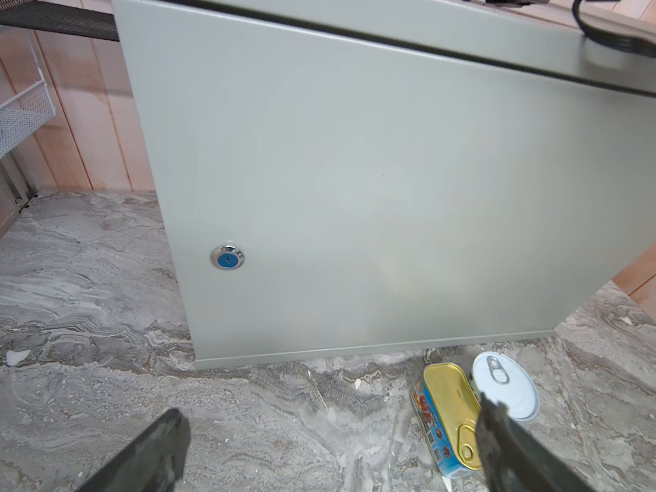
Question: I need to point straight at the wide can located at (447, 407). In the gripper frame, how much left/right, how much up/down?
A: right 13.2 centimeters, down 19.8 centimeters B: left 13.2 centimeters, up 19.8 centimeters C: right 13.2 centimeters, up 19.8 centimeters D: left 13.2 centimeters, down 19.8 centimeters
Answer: A

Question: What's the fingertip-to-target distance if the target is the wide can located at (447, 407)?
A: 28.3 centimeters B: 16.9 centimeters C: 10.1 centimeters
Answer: A

